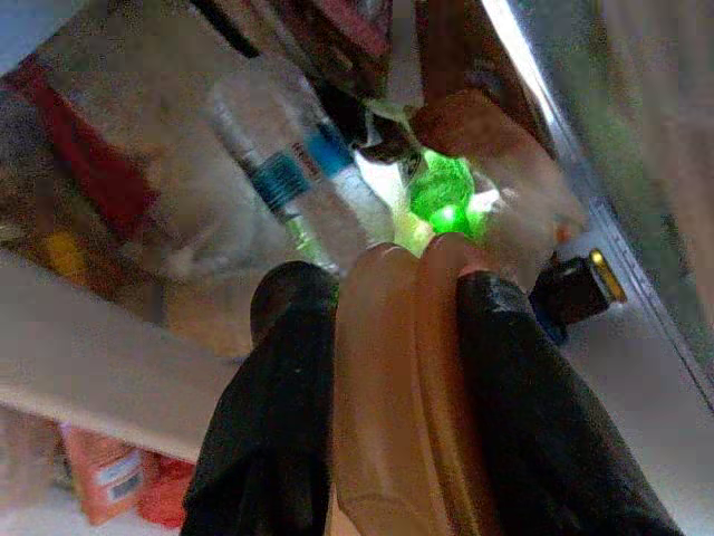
- From this vantage point, how far off is the surface at [385, 413]?
A: 20.1 centimetres
B: 4.0 centimetres
C: 11.7 centimetres
D: 6.8 centimetres
- D
- How far away does the container located at [402, 391] sit from the point where this was shot?
A: 12.6 centimetres
B: 3.8 centimetres
C: 6.9 centimetres
- C
- Is the surface at [561, 389] farther from the camera than the surface at [357, 281], or is it the other way around?
A: the surface at [357, 281]
B: the surface at [561, 389]
- A
- How far off is the surface at [489, 412] from whoever took this picture?
A: 8.7 centimetres
B: 12.3 centimetres
C: 6.2 centimetres
D: 17.4 centimetres
- C
